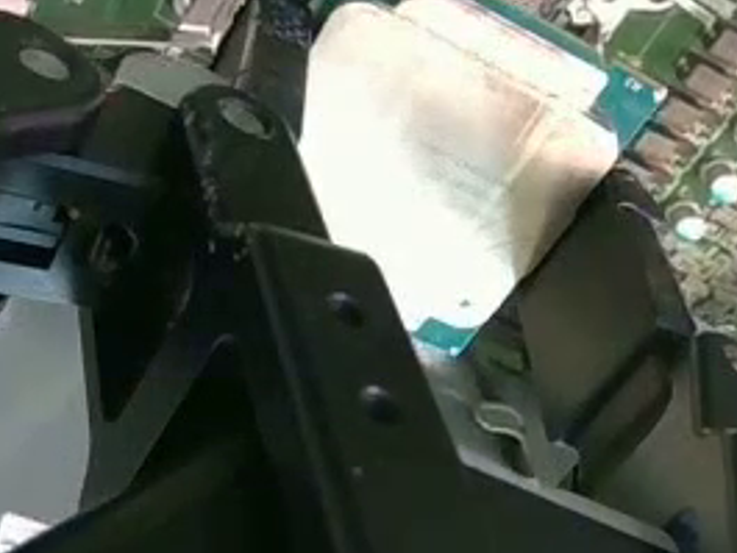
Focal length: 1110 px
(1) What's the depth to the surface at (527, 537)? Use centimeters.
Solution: 8.6cm
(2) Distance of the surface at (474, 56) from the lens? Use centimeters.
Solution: 13.5cm
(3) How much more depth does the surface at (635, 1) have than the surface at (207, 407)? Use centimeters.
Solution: 16.3cm
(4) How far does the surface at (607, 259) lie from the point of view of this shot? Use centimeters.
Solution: 14.0cm
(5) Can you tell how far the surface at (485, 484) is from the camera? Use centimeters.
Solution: 8.9cm
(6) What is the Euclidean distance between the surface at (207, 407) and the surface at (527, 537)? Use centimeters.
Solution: 2.7cm
